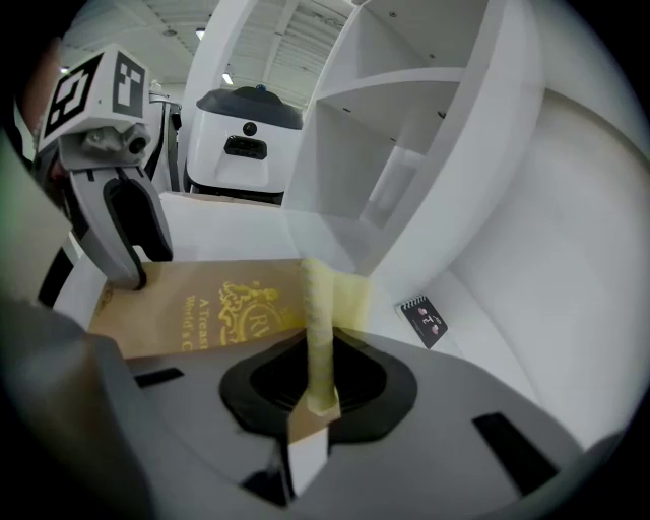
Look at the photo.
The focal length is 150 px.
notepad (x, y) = column 425, row 319
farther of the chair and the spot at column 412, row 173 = not in this picture
